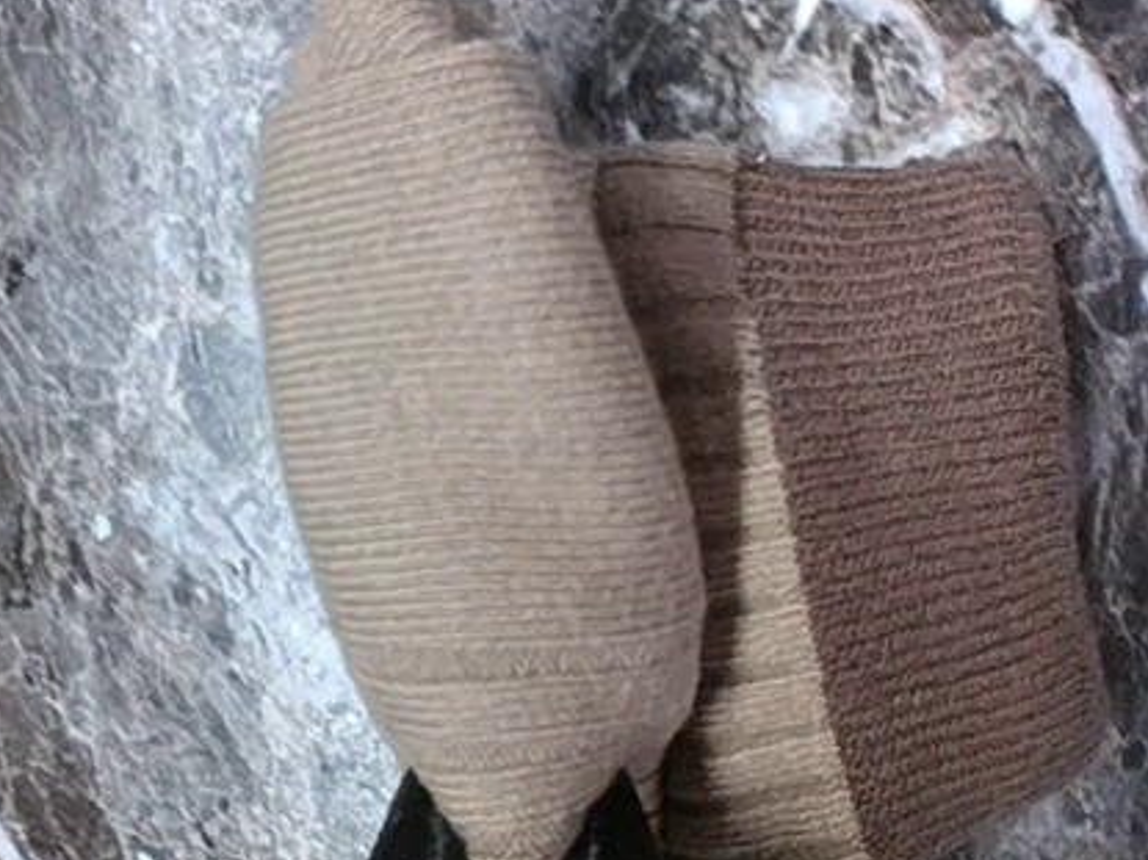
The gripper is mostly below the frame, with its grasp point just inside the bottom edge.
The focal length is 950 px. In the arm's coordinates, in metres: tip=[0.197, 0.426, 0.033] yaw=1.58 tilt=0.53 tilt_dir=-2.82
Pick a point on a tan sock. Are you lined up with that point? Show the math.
Tan sock: at (485, 479)
Spot straight below the gripper: (516, 818)
Error right in the picture ≈ 0.000 m
Error up in the picture ≈ 0.031 m
Picture right, in the arm's axes = (cos(yaw), sin(yaw)) = (cos(1.58), sin(1.58)) = (-0.009, 1.000)
Picture up, in the arm's axes = (-sin(yaw), cos(yaw)) = (-1.000, -0.009)
Move = error right × picture right + error up × picture up = 0.000 × (-0.009, 1.000) + 0.031 × (-1.000, -0.009) = (-0.031, 0.000) m
New position = tip + move = (0.197, 0.426) + (-0.031, 0.000) = (0.166, 0.426) m
Distance to move = √((-0.031)² + 0.000²) = 0.031 m
Lined up (within 0.02 m)? 0.031 ≥ 0.02, so no
